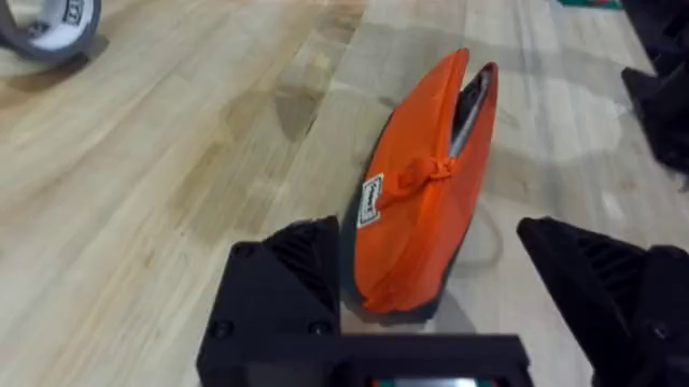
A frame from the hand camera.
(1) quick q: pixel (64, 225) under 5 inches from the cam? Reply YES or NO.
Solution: NO
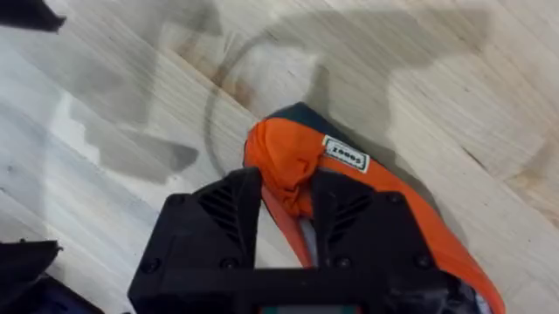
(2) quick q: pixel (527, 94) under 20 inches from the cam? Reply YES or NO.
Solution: YES
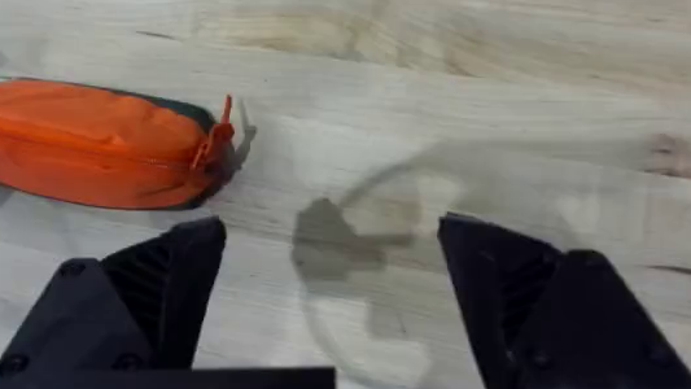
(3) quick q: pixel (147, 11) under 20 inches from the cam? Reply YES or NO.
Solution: YES
